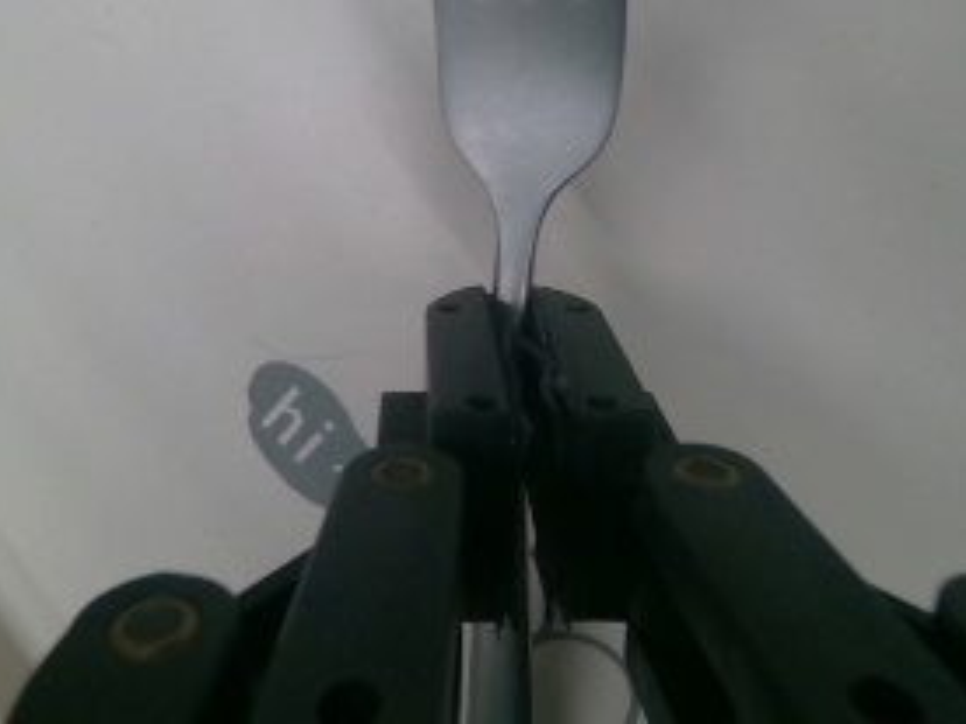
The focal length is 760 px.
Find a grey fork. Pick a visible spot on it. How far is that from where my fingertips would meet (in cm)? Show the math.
Where the fingertips would meet: at (499, 348), depth ≈ 11.2 cm
Grey fork: at (530, 40), depth ≈ 9.1 cm
Forward = object depth - fingertip depth = 9.1 - 11.2 = -2.1 cm
Right of the fingertips ≈ 0.2 cm
Down from the fingertips ≈ -3.8 cm
Distance = √(forward² + right² + down²) = √((-2.1)² + 0.2² + (-3.8)²) = 4.3 cm
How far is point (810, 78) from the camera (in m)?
0.112
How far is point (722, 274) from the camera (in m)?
0.118
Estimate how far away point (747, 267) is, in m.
0.117
